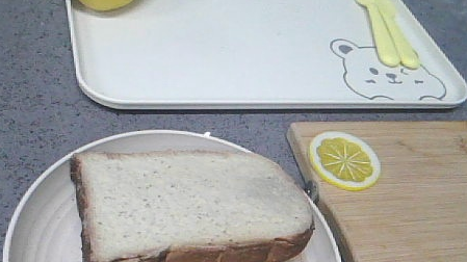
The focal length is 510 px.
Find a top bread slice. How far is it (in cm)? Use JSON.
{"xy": [162, 212], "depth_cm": 28.7}
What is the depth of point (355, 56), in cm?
51.9
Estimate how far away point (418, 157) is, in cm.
42.1
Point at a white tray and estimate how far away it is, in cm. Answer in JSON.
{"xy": [200, 44], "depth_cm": 47.3}
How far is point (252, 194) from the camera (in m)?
0.320
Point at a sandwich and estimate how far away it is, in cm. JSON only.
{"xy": [204, 231], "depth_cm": 28.2}
